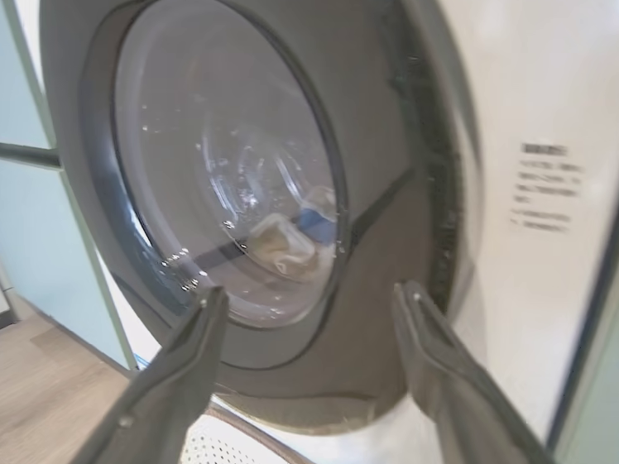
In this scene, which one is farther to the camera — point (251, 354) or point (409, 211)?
point (251, 354)

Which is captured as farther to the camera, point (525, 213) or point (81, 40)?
point (81, 40)

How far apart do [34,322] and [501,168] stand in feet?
4.15

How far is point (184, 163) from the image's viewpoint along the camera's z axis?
1.289 feet

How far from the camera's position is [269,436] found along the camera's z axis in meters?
0.48

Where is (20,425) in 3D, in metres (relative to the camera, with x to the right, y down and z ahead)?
(-0.558, 0.373, 0.747)

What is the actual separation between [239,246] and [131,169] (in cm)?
15.3

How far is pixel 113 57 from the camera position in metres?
0.36

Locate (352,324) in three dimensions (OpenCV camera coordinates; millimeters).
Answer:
(29, 65, 281)

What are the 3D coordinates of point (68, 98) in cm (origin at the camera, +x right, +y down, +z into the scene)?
(-24.0, -13.3, 39.9)

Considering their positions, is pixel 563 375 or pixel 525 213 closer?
pixel 525 213

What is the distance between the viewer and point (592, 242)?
0.20m

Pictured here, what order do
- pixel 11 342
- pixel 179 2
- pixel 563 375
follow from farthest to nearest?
pixel 11 342 > pixel 179 2 > pixel 563 375

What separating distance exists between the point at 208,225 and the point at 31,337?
91.1 cm

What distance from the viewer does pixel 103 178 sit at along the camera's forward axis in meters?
0.44

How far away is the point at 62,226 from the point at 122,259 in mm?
174

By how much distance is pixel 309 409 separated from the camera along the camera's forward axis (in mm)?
334

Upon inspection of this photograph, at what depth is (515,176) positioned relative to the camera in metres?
0.20

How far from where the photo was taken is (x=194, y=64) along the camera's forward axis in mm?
324

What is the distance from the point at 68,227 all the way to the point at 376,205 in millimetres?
499

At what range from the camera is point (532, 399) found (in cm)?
25.5

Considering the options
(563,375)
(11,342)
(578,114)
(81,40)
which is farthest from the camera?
(11,342)

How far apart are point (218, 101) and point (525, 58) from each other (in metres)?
0.22
